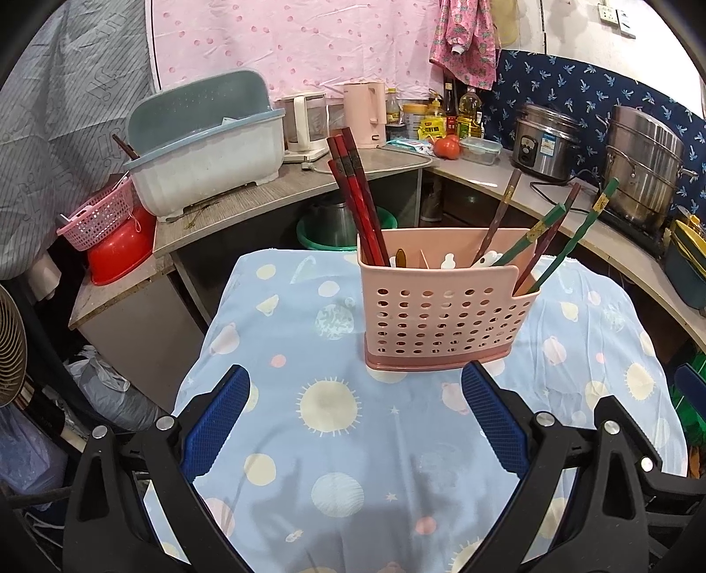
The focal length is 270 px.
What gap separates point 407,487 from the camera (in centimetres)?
19.6

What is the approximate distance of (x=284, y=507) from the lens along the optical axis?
183 millimetres

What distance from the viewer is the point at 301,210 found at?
92.4 cm

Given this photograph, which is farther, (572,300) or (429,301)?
(572,300)

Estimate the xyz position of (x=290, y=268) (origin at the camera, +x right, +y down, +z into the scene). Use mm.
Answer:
(-102, -30, 433)

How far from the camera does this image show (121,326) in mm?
489

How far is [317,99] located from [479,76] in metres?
0.803

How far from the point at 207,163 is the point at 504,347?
0.645 metres

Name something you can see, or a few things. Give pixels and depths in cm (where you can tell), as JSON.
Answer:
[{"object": "rice cooker", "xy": [545, 141], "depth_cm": 62.5}, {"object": "lidded dish tub", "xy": [208, 150], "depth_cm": 47.2}, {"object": "pink perforated utensil holder", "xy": [446, 317], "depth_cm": 24.0}, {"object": "red basin", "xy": [113, 238]}, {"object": "tomato", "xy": [448, 145], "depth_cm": 80.4}, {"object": "steel steamer pot", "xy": [642, 172]}]

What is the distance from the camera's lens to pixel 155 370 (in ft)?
2.010

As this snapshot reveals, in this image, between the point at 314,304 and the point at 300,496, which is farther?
the point at 314,304

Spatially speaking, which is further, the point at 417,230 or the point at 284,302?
the point at 284,302

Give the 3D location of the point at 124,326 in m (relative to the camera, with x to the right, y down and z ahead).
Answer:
(-0.574, 0.101, 0.495)

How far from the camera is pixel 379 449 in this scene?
0.229 m

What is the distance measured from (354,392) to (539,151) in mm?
916

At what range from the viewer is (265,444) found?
23.2 centimetres

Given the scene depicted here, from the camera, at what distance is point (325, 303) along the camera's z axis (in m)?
0.369

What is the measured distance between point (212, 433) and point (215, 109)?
0.817 meters
